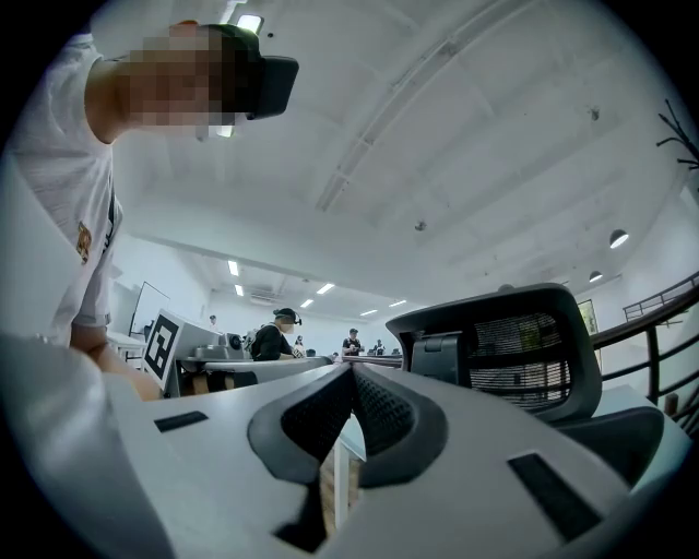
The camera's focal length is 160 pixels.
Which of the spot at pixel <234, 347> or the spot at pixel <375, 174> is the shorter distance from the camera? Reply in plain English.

In the depth comparison of the spot at pixel <234, 347> and the spot at pixel <375, 174>, the closer one is the spot at pixel <234, 347>.

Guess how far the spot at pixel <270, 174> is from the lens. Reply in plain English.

The range from the camera to the spot at pixel <270, 174> is 2.69 metres.

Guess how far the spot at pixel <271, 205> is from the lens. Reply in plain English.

The camera is separated from the spot at pixel <271, 205> by 2.96 metres.

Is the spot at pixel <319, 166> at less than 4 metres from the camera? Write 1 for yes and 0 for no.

1

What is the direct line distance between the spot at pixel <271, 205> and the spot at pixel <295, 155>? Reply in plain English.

The direct distance between the spot at pixel <271, 205> and the spot at pixel <295, 155> works out to 1.08 metres.

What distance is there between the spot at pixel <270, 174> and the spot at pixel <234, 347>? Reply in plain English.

The segment joining the spot at pixel <270, 174> and the spot at pixel <234, 347> has a length of 3.60 metres.

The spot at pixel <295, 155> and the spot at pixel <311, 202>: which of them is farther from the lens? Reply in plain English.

Comparing how far the spot at pixel <295, 155> and the spot at pixel <311, 202> are from the camera, the farther is the spot at pixel <311, 202>.

